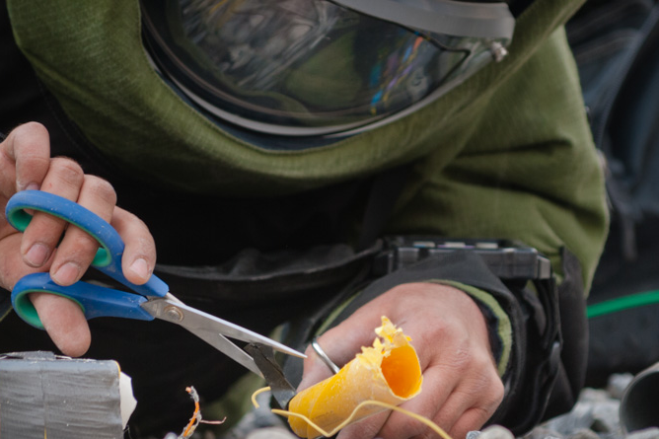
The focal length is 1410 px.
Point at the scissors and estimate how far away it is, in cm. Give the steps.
Location: (133, 299)
Opposite edges: (6, 216), (291, 389)
Span in pixels = sqrt((291 - 6)^2 + (389 - 216)^2) = 333 px
Physical span ≈ 20.1 cm
Distance from the camera = focal length * physical span / span in pixels = 1410 * 20.1 / 333 = 85.1 cm
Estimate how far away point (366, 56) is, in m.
1.003
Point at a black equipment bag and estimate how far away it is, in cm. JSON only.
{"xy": [652, 182], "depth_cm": 142.3}
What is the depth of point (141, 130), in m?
0.966
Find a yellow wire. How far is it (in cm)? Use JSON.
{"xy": [351, 416], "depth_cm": 83.5}
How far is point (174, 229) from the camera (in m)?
1.070
